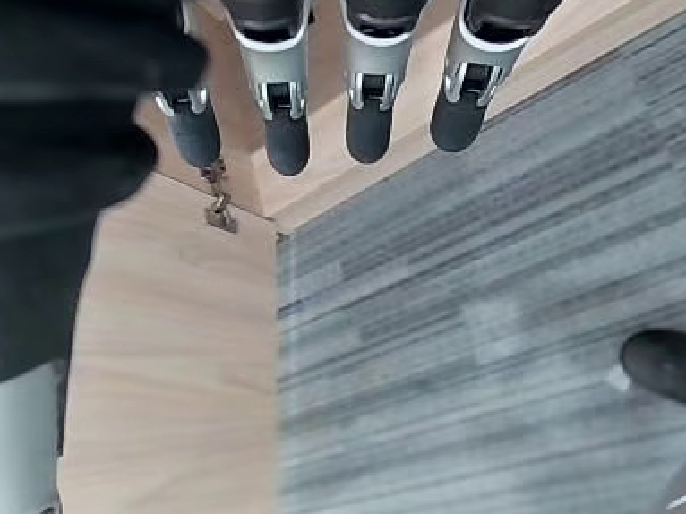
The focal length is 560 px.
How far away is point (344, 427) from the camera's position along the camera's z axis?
29.18 inches

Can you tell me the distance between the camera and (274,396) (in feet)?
2.538

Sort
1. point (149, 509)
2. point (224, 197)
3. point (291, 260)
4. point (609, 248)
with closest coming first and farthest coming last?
point (149, 509) → point (609, 248) → point (224, 197) → point (291, 260)

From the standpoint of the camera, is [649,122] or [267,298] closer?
[649,122]

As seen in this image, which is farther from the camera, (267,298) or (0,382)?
(267,298)

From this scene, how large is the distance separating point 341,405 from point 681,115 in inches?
19.46

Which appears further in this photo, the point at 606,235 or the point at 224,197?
the point at 224,197

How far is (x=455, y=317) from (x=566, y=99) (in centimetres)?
27.5

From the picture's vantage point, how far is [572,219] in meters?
0.661

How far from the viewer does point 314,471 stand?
750 millimetres

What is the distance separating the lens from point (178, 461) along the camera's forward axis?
60.2 centimetres

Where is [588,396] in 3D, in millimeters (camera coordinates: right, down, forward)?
(250, 146, 617)

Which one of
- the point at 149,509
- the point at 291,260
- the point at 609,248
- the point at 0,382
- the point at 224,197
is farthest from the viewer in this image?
the point at 291,260

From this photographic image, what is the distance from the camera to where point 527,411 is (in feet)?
2.105

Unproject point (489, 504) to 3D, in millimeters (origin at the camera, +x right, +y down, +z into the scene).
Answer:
(161, 275, 642)

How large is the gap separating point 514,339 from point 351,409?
0.731ft

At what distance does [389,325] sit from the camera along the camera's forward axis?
0.738 m

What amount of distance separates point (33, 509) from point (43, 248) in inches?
1.28

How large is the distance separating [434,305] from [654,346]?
0.228 meters

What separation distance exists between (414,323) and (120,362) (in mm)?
360

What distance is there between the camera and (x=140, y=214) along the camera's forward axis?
60.4 cm

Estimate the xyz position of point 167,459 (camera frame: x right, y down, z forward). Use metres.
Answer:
(-0.191, 0.222, 0.589)

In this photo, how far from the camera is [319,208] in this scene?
0.809 meters
